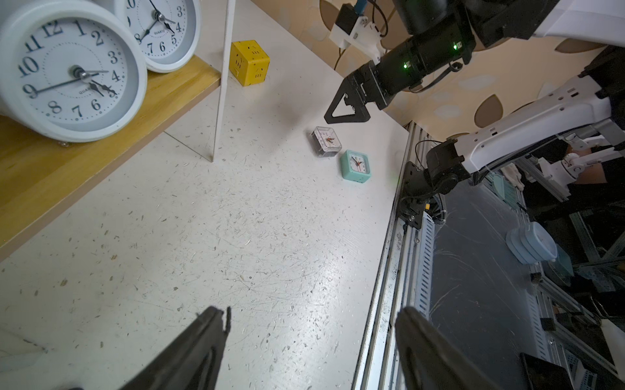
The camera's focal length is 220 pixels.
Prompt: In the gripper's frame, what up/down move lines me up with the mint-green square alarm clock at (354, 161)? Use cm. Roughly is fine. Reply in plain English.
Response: Move 7 cm down.

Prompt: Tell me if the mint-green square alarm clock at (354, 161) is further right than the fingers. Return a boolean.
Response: true

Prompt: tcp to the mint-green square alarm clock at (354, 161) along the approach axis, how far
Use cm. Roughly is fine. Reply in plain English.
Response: Roughly 41 cm ahead of the tips.

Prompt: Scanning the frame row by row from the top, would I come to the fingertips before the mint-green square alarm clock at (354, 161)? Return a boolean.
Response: False.

